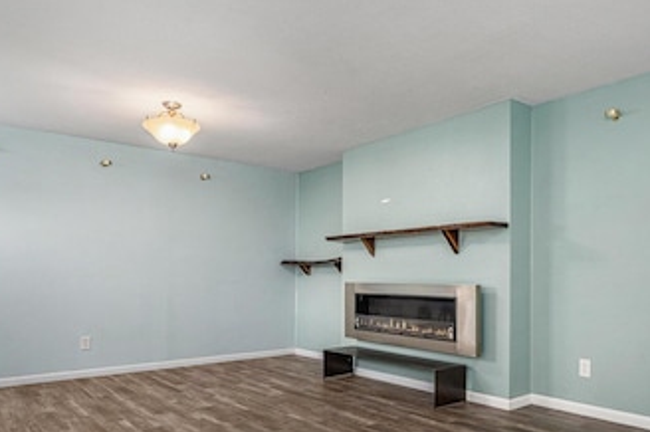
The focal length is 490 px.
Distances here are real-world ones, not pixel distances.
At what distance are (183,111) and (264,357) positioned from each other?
3216 millimetres

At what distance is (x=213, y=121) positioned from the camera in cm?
485

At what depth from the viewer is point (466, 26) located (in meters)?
2.84

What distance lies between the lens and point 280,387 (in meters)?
4.57

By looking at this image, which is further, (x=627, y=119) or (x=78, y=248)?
(x=78, y=248)

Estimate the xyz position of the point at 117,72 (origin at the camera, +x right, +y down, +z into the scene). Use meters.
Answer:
(-1.37, -0.95, 3.74)

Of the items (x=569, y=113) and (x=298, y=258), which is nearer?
(x=569, y=113)

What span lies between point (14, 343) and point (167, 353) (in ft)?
4.60

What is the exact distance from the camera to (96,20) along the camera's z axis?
303 centimetres

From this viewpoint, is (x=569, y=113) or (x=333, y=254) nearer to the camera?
(x=569, y=113)

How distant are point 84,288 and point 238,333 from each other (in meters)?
1.77

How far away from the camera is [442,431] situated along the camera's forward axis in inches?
123

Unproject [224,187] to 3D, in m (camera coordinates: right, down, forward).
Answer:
(-1.17, -0.31, 6.38)

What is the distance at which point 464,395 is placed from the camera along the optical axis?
12.8ft

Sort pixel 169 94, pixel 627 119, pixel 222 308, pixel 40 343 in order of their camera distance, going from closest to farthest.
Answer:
pixel 627 119, pixel 169 94, pixel 40 343, pixel 222 308

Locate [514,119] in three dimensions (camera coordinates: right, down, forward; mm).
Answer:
(1533, -754, 3887)

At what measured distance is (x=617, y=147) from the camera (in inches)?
135

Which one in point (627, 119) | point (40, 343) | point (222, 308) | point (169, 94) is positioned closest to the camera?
point (627, 119)

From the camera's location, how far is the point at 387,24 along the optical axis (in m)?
2.88

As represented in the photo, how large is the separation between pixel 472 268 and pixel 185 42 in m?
2.65

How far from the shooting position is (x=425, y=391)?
425 cm

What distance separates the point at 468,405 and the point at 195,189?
4021 millimetres

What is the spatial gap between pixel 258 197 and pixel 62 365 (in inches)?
113
